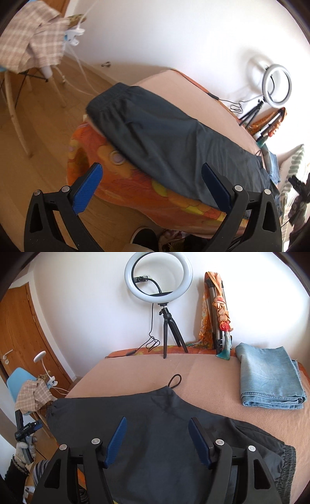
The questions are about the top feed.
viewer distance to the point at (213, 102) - 495 millimetres.
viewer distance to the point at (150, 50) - 589 millimetres.
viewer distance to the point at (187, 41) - 488 millimetres.
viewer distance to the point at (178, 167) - 179 millimetres.
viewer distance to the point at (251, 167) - 295 millimetres.
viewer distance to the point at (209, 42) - 444 millimetres.
